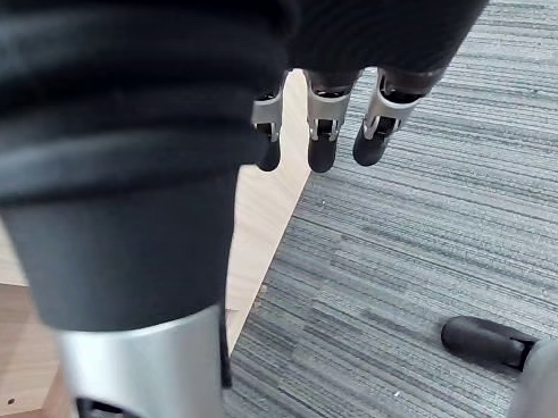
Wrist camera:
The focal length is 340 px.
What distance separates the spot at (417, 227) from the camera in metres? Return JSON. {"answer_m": 0.599}
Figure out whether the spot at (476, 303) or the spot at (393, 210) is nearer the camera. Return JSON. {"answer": "spot at (476, 303)"}
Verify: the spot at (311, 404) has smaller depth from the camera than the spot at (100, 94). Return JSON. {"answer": false}
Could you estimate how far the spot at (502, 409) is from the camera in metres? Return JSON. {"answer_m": 0.468}
